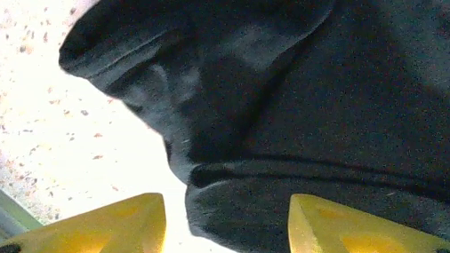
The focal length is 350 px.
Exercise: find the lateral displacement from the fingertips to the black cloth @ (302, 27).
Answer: 0.03 metres right
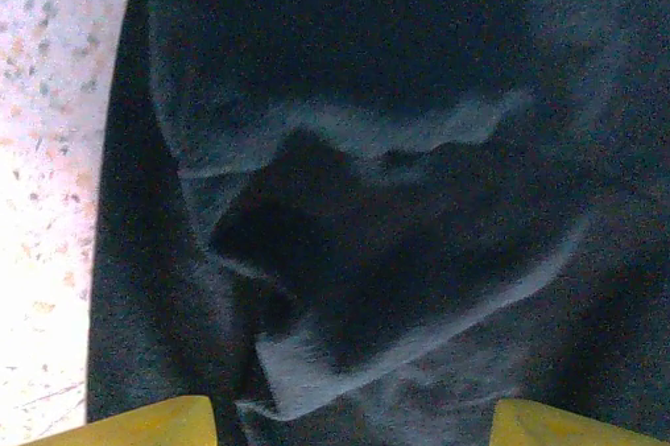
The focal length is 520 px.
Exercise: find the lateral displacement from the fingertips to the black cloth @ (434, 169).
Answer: 0.02 metres right
